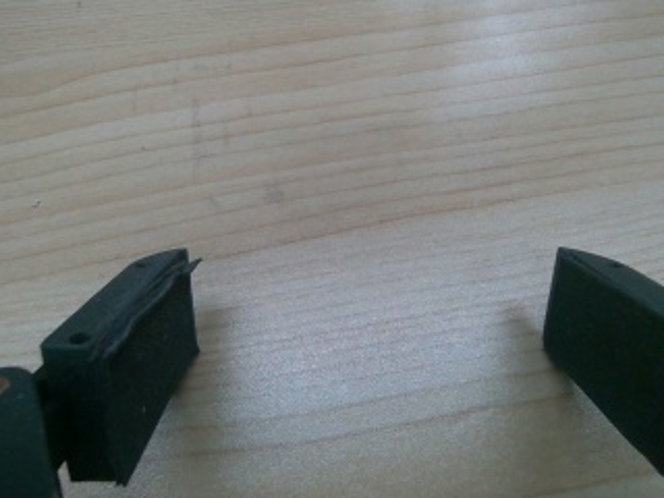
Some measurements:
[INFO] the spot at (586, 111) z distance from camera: 138 mm
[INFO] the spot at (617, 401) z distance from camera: 72 mm
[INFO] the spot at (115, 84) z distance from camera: 143 mm
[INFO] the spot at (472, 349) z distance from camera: 105 mm
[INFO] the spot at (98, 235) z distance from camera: 118 mm
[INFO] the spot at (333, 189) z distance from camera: 125 mm
